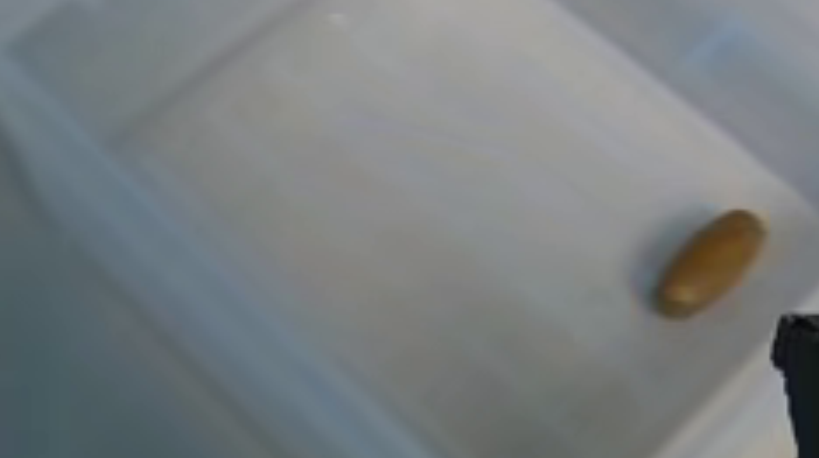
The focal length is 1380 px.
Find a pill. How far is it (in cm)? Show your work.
Location: (719, 253)
Endpoints: (663, 312), (757, 218)
Span in pixels = √((757 - 663)² + (312 - 218)²) = 133 px
True span ≈ 2.1 cm
Depth = focal length · true span / span in pixels = 1380 · 2.1 / 133 = 21.8 cm
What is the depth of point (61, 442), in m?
0.199
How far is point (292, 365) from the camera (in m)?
0.200
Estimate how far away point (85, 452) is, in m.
0.198
